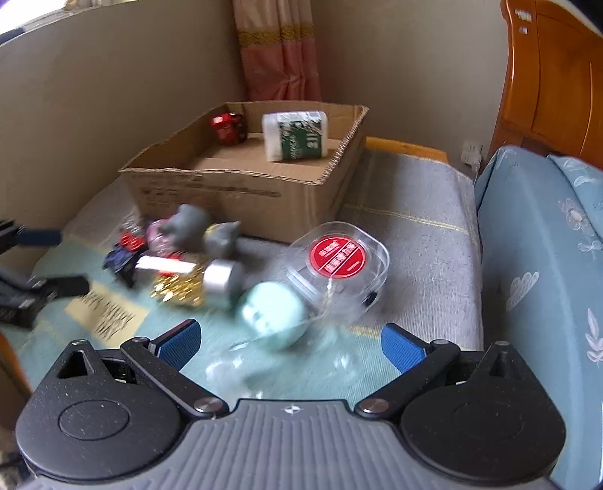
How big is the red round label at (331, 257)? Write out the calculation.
True span ≈ 4.4 cm
Endpoints: (309, 257), (365, 257)
Span in the image = 365 - 309 = 56 px
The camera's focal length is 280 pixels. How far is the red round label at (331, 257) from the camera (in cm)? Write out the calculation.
Distance = focal length · true span / span in the image = 280 · 4.4 / 56 = 22.0 cm
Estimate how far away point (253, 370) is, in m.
0.20
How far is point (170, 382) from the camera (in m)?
0.07
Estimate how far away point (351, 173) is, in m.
0.33
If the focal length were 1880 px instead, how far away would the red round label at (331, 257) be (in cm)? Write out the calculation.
Distance = focal length · true span / span in the image = 1880 · 4.4 / 56 = 147.7 cm
